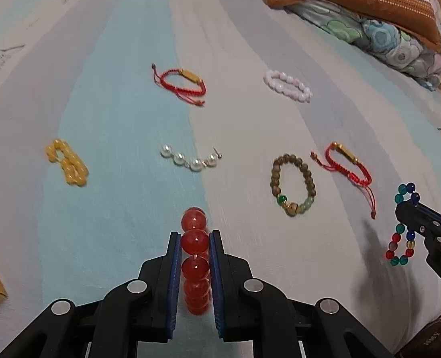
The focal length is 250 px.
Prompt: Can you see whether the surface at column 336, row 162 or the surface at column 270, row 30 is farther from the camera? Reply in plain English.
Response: The surface at column 270, row 30 is the farther one.

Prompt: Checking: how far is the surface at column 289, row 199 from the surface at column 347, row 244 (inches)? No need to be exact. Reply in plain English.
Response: It's about 3 inches.

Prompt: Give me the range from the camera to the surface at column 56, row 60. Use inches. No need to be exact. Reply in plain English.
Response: The depth is 12 inches.

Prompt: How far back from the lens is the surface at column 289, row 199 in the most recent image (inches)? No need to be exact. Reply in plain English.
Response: Its depth is about 9 inches.

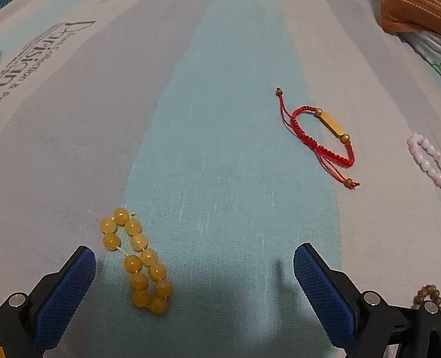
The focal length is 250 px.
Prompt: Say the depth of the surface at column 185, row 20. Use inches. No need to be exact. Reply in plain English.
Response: It's 13 inches away.

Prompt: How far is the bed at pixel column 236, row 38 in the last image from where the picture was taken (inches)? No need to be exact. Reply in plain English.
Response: Close to 12 inches.

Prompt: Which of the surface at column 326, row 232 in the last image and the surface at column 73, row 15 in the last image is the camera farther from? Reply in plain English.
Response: That's the surface at column 73, row 15 in the last image.

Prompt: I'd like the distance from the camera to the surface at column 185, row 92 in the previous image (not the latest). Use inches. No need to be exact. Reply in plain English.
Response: Around 11 inches.

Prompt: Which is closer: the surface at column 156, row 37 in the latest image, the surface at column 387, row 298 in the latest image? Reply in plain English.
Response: Looks like the surface at column 387, row 298 in the latest image.

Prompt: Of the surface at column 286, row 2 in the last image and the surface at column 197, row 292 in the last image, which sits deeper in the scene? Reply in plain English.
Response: It would be the surface at column 286, row 2 in the last image.

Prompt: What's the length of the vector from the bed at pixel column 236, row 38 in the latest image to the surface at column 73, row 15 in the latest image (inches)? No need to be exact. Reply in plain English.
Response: It's about 13 inches.

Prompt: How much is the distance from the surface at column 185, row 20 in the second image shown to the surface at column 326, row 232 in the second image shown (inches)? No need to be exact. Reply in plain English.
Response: Close to 14 inches.

